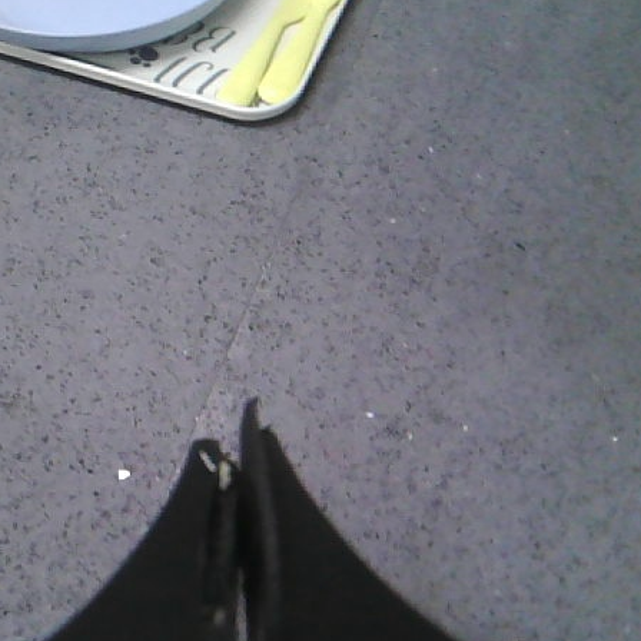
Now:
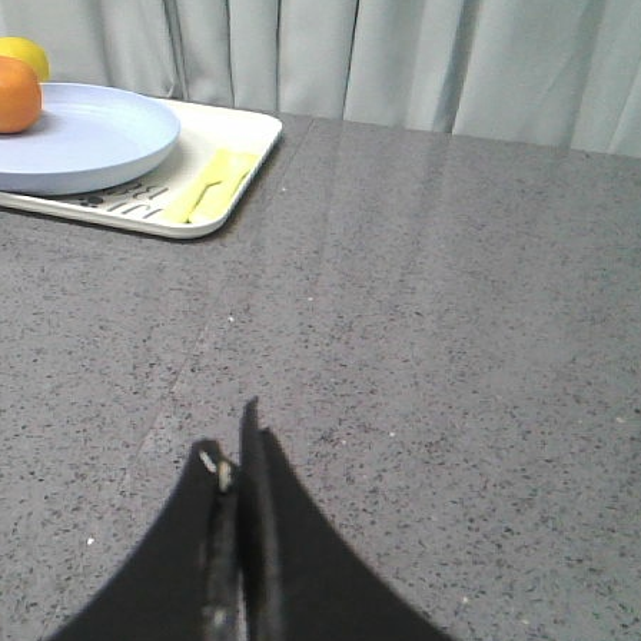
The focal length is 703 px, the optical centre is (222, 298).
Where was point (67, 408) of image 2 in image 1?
[117, 376]
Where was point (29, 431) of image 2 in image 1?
[78, 406]
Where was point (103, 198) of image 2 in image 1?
[158, 50]
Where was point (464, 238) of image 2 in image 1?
[596, 117]
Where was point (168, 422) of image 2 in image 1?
[221, 401]
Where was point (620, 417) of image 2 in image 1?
out of view
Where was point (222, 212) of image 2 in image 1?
[296, 84]
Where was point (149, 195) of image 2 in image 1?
[212, 44]
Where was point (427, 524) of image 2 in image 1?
[487, 552]
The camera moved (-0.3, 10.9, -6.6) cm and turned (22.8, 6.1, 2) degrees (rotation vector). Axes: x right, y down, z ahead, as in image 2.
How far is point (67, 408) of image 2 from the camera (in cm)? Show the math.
Same point in image 1: (117, 376)
Lens distortion: small
Without the rotation = (117, 376) rotated by (-22.8, -6.1, -2) degrees = (26, 702)
Parallax in y = 702 − 408 = 294 px
Pixels from centre = 702 − 298 = 404 px
Depth = (focal length × move down − pixels from centre × move ahead) / parallax = (703 × 10.9 − 404 × (-6.6)) / 294 = (7662.7 − (-2666.4)) / 294 = 10329.1 / 294 = 35.1 cm
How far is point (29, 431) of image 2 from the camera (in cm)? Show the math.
Same point in image 1: (78, 406)
Lens distortion: small
Without the rotation = (78, 406) rotated by (-22.8, -6.1, -2) degrees = (-24, 747)
Parallax in y = 747 − 431 = 316 px
Pixels from centre = 747 − 298 = 449 px
Depth = (focal length × move down − pixels from centre × move ahead) / parallax = (703 × 10.9 − 449 × (-6.6)) / 316 = (7662.7 − (-2963.4)) / 316 = 10626.1 / 316 = 33.6 cm
